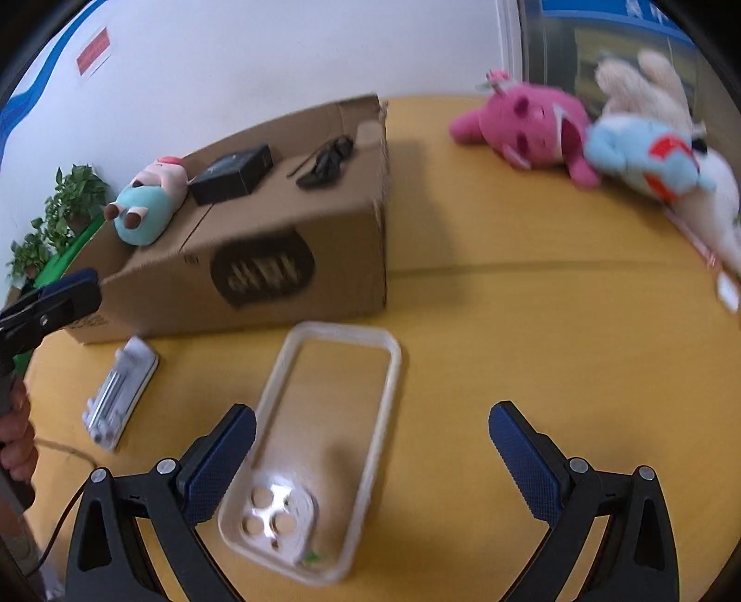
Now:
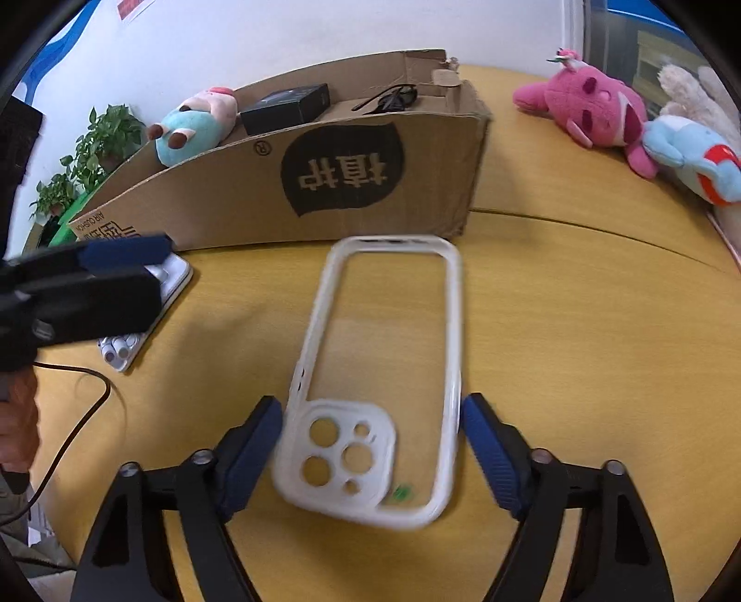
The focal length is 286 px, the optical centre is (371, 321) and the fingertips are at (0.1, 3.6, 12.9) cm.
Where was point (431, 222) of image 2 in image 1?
[352, 304]
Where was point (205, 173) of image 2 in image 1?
[151, 278]
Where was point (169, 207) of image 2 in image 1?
[128, 302]
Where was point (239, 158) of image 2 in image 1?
[175, 267]
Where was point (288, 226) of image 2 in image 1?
[230, 316]
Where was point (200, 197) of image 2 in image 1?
[152, 297]
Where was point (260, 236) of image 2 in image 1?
[210, 323]
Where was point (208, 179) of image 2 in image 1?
[154, 282]
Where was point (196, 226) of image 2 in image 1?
[153, 317]
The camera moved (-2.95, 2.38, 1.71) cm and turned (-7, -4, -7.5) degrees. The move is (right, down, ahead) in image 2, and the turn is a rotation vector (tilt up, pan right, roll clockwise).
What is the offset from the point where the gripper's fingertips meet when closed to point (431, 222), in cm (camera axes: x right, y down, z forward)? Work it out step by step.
Match in image 1: (352, 304)
Lens distortion: small
Without the rotation = (352, 304) rotated by (7, 4, 7.5) degrees = (377, 268)
Shift in x = 377 - 431 = -54 px
Pixels from centre = 377 - 371 = 6 px
Depth = (focal length * move right - pixels from centre * move ahead) / shift = (286 * (-2.95) - 6 * 1.71) / (-54) = (-843.7 - 10.26) / (-54) = -853.96 / (-54) = 15.8 cm
Right of the camera: about 3.6 cm
Down from the camera: about -5.8 cm
From the fingertips = (right, down, depth) - fingertips = (3.6, -5.8, 15.8) - (0.1, 3.6, 12.9) = (3.5, -9.4, 2.9) cm
If I closed now, would that point be between the fingertips? no
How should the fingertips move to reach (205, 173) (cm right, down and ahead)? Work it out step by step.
Match in image 1: (151, 278)
Lens distortion: too large to triangulate
Depth: about 13.0 cm
Right of the camera: about -9.7 cm
Down from the camera: about -8.6 cm
From the fingertips = (right, down, depth) - fingertips = (-9.7, -8.6, 13.0) - (0.1, 3.6, 12.9) = (-9.8, -12.2, 0.1) cm
If I closed now, would that point be between the fingertips? no
